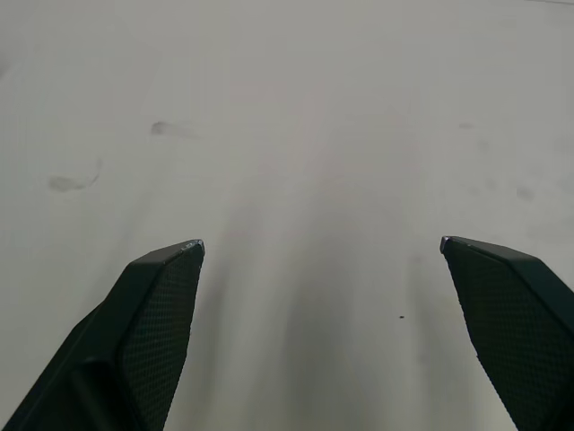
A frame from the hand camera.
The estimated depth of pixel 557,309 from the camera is 0.06 m.
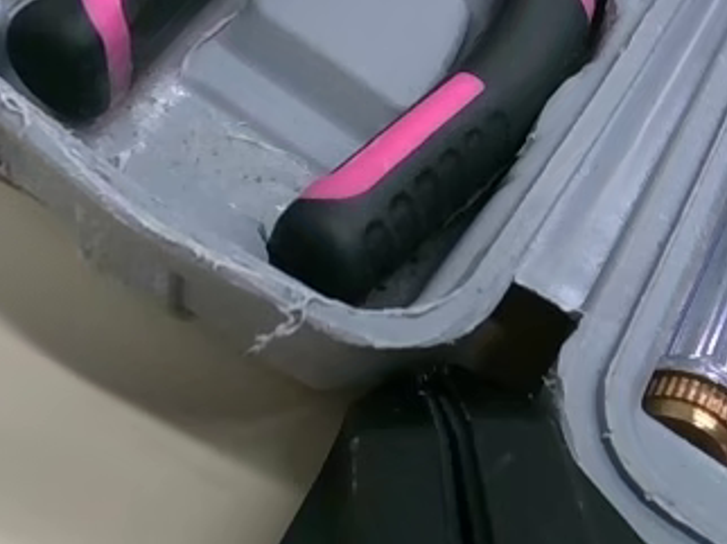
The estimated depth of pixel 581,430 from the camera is 0.08 m.
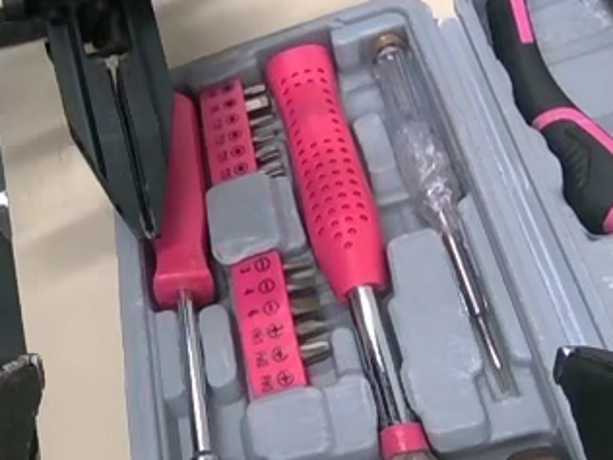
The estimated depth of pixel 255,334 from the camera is 0.22 m.
